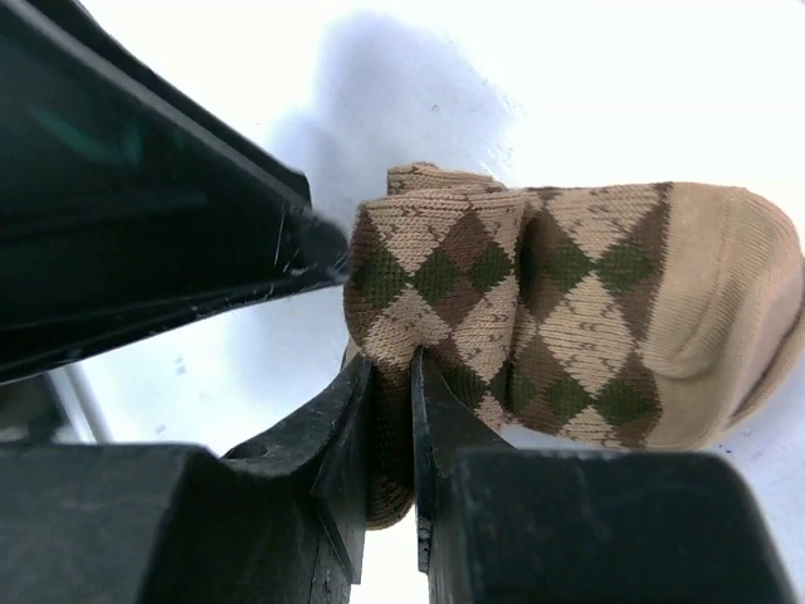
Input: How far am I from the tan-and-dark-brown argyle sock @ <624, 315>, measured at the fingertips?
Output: 65 mm
